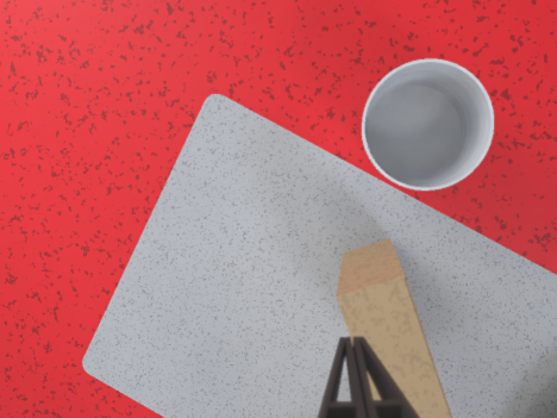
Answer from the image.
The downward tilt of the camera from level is 78°.
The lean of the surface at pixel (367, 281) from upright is 1°.
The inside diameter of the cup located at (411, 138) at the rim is 5 cm.
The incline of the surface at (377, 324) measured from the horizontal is 0°.
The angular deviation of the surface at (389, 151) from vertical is 90°.
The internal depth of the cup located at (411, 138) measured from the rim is 5 cm.
